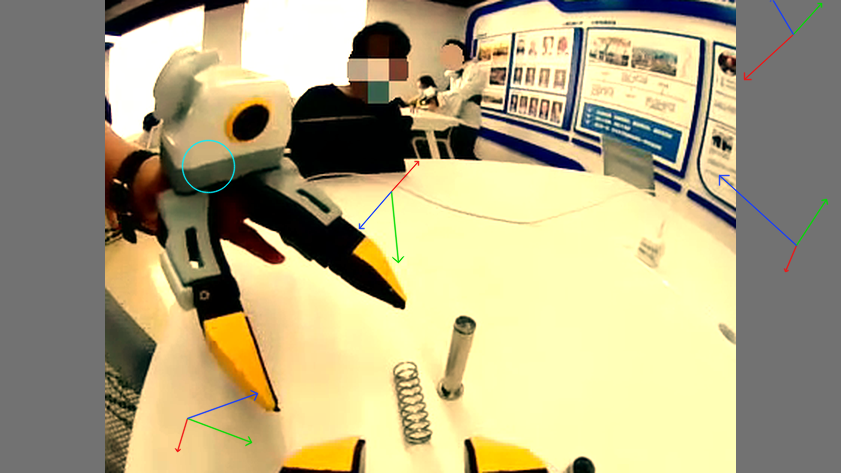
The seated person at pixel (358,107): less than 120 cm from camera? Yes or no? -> Yes
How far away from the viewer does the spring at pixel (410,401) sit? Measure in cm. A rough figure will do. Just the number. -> 17
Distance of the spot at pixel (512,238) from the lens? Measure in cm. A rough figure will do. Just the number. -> 40
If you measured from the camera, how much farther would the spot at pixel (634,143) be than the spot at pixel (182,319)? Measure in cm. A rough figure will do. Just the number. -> 171
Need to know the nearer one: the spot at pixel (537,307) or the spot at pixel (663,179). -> spot at pixel (537,307)
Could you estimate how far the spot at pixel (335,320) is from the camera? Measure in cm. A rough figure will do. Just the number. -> 23
